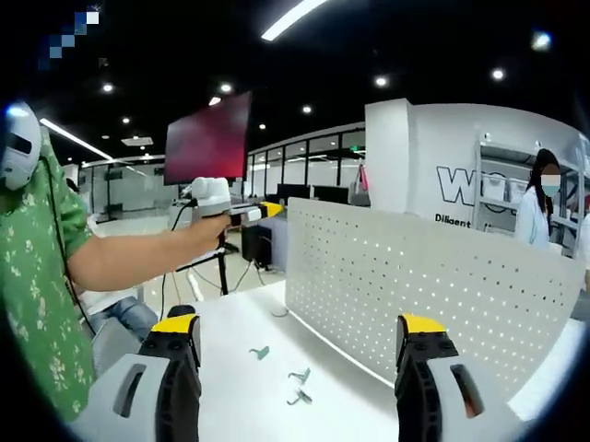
(1) Looking at this photo, what's the depth of the spot at pixel (272, 233)? Roughly is fine. Answer in a sentence.
Solution: The distance between the lens and the spot at pixel (272, 233) is 9 ft.
(2) Looking at this photo, what's the depth of the spot at pixel (428, 167)? Roughly is fine. Answer in a sentence.
Solution: The distance between the lens and the spot at pixel (428, 167) is 7 ft.
(3) Looking at this photo, what's the depth of the spot at pixel (148, 297)? Roughly is fine. Answer in a sentence.
Solution: The distance between the lens and the spot at pixel (148, 297) is 5 ft.
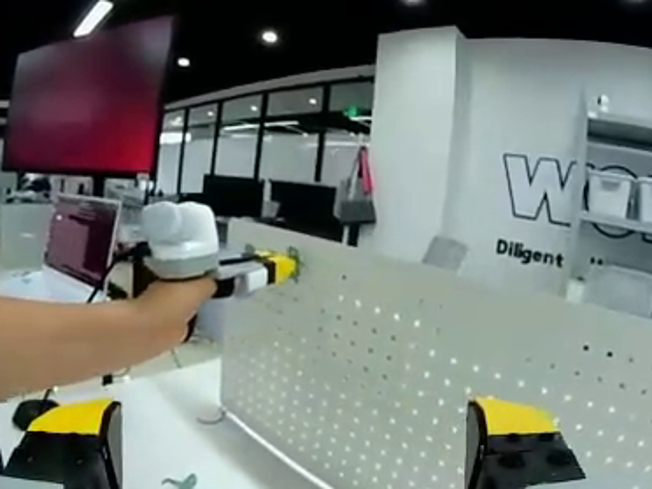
(4) Looking at this photo, what's the depth of the spot at pixel (509, 333)? Roughly is fine. Answer in a sentence.
Solution: The distance between the lens and the spot at pixel (509, 333) is 1 ft.
(5) Looking at this photo, what's the depth of the spot at pixel (28, 223)? Roughly is fine. Answer in a sentence.
Solution: The distance between the lens and the spot at pixel (28, 223) is 10 ft.
(6) Looking at this photo, what's the depth of the spot at pixel (223, 211)? Roughly is fine. Answer in a sentence.
Solution: The distance between the lens and the spot at pixel (223, 211) is 10 ft.
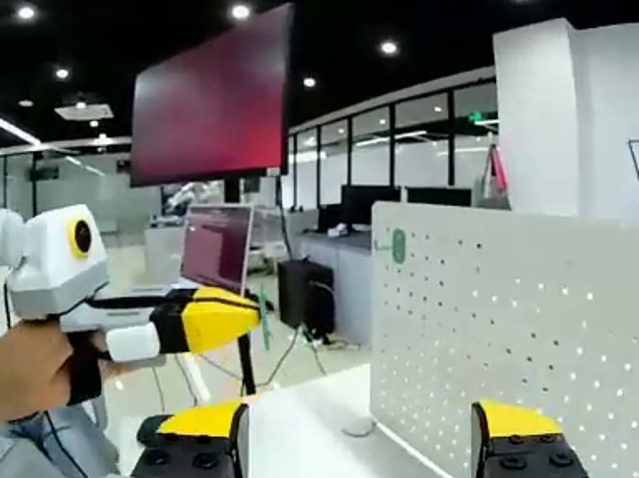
(7) Looking at this photo, what's the depth of the spot at pixel (502, 60)? Roughly is fine. Answer in a sentence.
Solution: The distance between the lens and the spot at pixel (502, 60) is 8 ft.
(8) Looking at this photo, what's the depth of the spot at pixel (578, 171)? Roughly is fine. Answer in a sentence.
Solution: The distance between the lens and the spot at pixel (578, 171) is 6 ft.
(9) Looking at this photo, what's the depth of the spot at pixel (369, 58)? Roughly is fine. Answer in a sentence.
Solution: The distance between the lens and the spot at pixel (369, 58) is 13 ft.
